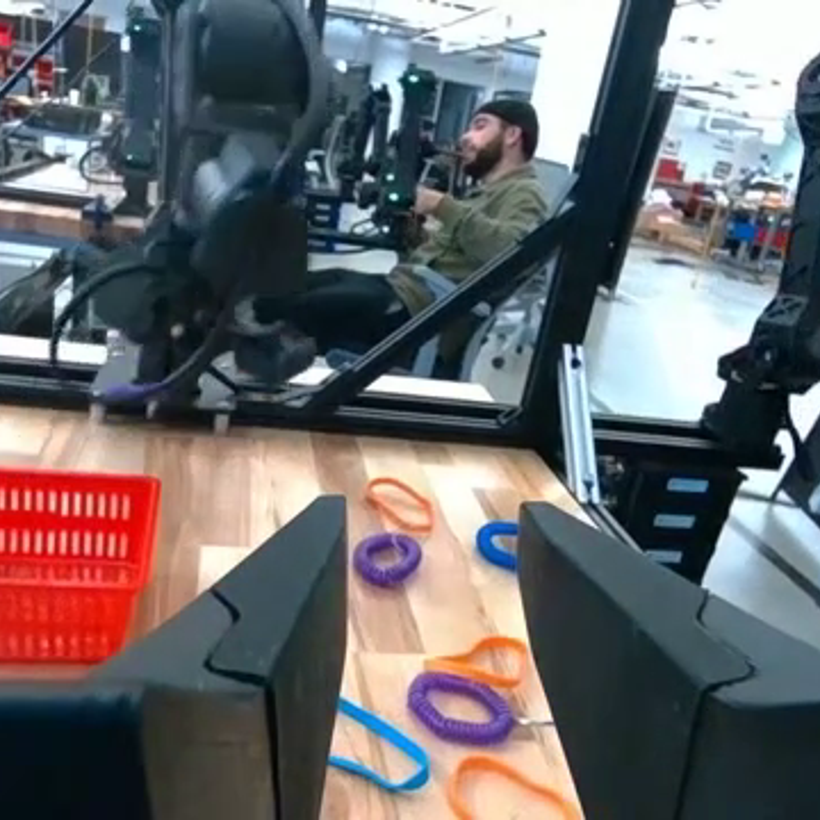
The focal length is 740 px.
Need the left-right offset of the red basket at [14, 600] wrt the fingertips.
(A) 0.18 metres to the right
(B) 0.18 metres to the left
B
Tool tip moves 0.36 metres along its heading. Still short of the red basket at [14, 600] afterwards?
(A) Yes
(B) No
B
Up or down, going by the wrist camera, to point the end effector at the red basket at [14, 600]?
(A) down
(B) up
A
